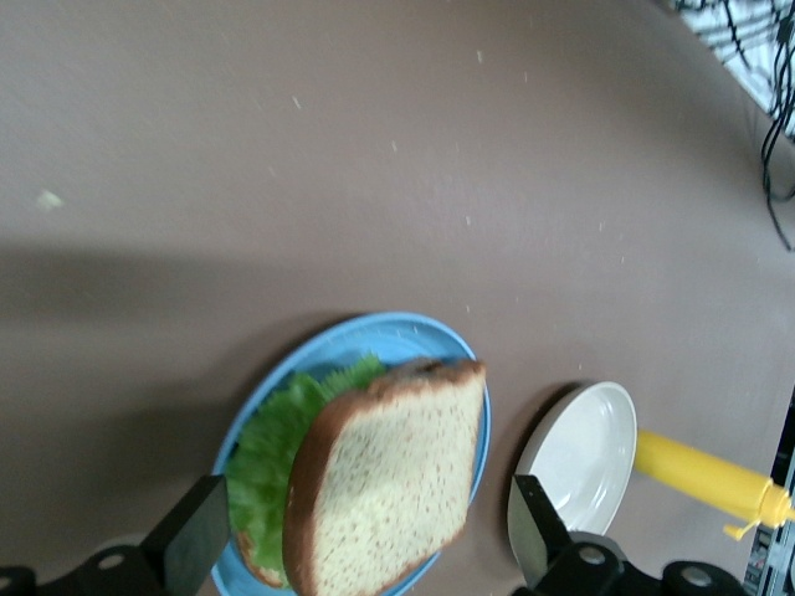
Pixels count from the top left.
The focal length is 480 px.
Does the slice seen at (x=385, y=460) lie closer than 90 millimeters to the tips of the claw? Yes.
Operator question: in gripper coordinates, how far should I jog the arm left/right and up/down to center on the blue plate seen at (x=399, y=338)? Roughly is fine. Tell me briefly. You'd move 1 centimeter right and 3 centimeters up.
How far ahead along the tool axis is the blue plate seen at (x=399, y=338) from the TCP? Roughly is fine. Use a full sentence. In the gripper's forward direction, the gap from the tips to the blue plate seen at (x=399, y=338) measures 15 centimeters.
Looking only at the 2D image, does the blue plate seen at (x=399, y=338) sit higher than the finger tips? Yes.
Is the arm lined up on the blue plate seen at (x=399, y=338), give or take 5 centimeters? Yes.
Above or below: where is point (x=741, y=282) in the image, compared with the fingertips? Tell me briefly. Point (x=741, y=282) appears above the fingertips in the image.
